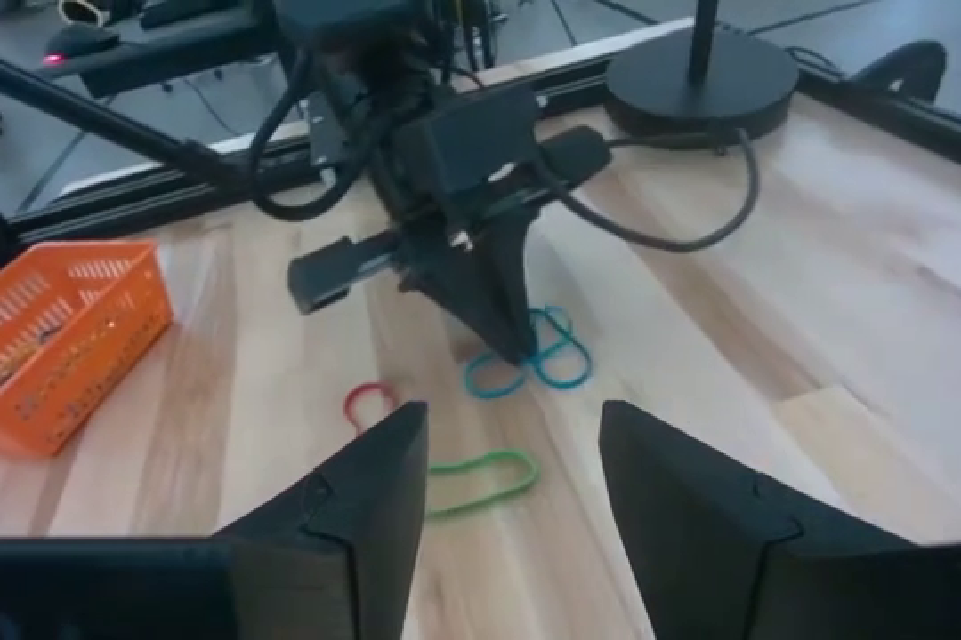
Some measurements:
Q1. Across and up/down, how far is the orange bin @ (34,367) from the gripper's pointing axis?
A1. Left: 23.8 centimeters, down: 7.3 centimeters.

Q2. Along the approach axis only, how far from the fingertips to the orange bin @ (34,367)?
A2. 18.1 centimeters.

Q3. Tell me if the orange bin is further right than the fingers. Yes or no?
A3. No.

